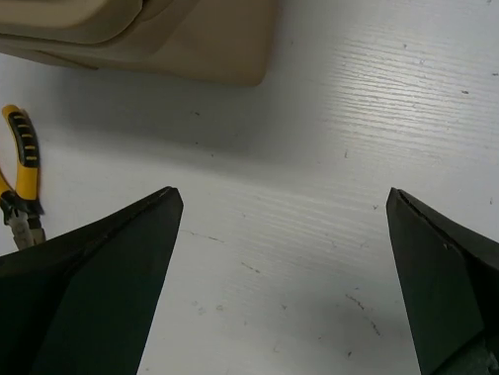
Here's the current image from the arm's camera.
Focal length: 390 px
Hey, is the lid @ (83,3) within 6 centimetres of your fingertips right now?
no
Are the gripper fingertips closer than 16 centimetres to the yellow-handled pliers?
no
